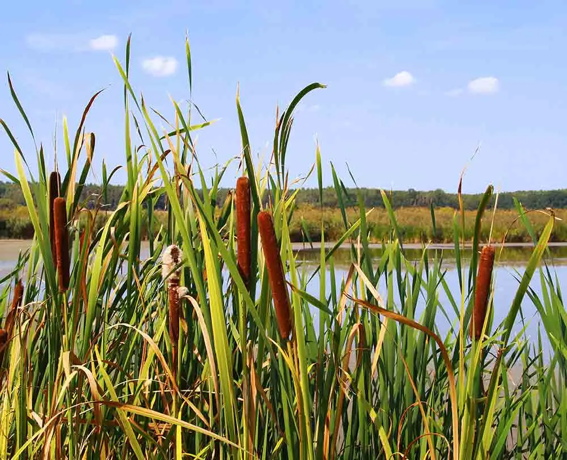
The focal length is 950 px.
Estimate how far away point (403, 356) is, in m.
1.472
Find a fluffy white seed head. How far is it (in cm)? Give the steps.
Position in the image: (170, 262)
Edges: (164, 279), (173, 244)
Span in the image = sqrt((173 - 164)**2 + (279 - 244)**2) = 36 px
True span ~ 5.3 cm
Distance = focal length * true span / span in the image = 950 * 5.3 / 36 = 139.9 cm
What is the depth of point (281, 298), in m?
1.122
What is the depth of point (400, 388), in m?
1.497
